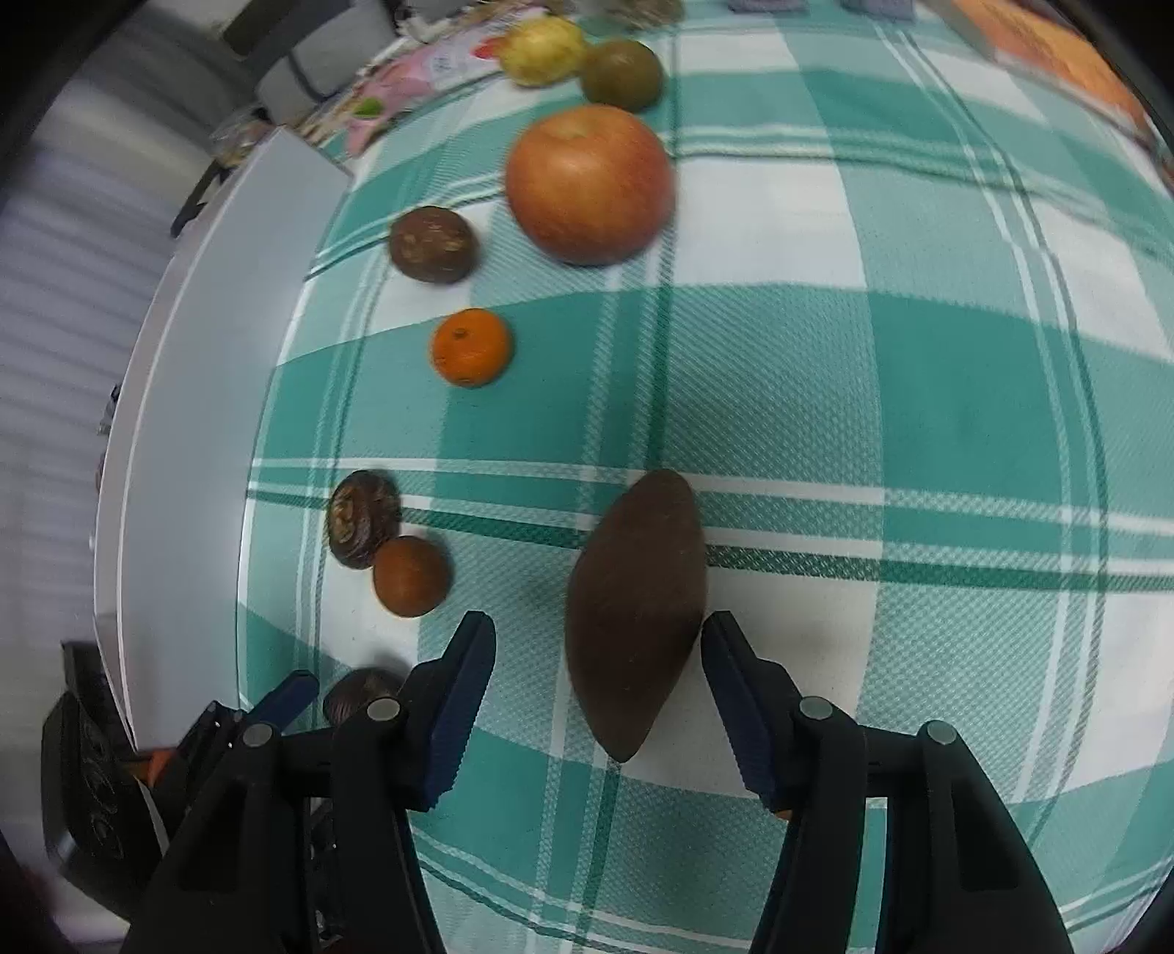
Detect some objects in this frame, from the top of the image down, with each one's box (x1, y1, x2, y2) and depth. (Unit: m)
- red apple: [505, 104, 674, 265], 0.122 m
- small brown ball: [388, 206, 478, 284], 0.165 m
- small orange fruit: [430, 308, 512, 387], 0.160 m
- small brown ball: [326, 470, 399, 569], 0.175 m
- small brown ball: [373, 536, 451, 617], 0.155 m

